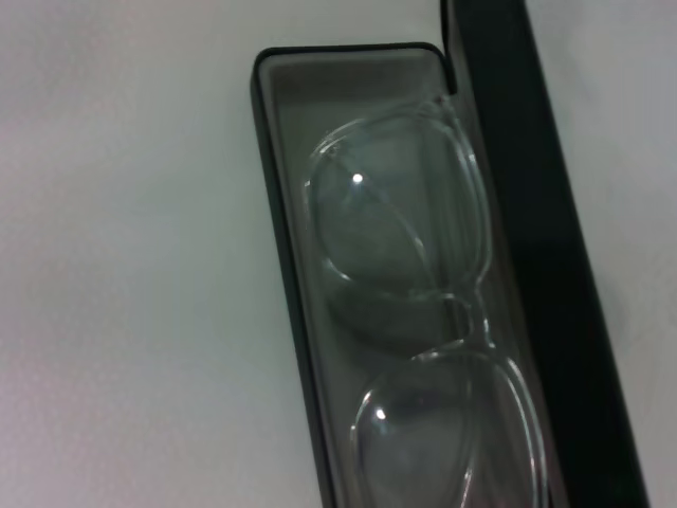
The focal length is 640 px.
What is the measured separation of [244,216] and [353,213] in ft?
0.114

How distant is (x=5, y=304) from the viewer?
0.181 metres

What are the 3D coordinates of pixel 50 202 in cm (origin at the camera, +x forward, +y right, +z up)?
(19.0, -8.7, 1.6)

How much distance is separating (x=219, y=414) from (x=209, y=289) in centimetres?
3.7

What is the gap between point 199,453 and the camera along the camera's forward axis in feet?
0.606

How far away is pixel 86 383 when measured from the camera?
0.595ft

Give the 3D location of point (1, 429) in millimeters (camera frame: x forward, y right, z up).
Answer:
(173, -92, -46)

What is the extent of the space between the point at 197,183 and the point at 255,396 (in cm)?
6.9

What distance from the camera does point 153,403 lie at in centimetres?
18.5

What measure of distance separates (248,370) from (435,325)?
2.34 inches

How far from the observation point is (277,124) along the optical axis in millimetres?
207

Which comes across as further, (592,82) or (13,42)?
(592,82)

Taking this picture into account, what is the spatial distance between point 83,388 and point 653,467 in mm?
180

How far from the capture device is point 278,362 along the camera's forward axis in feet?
0.643

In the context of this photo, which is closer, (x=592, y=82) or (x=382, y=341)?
(x=382, y=341)

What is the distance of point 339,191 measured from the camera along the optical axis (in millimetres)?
206

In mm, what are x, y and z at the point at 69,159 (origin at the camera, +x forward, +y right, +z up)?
(195, -83, 29)

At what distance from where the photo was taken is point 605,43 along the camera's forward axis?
251 millimetres

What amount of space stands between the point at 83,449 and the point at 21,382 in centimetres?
2.5

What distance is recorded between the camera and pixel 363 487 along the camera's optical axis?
7.39 inches
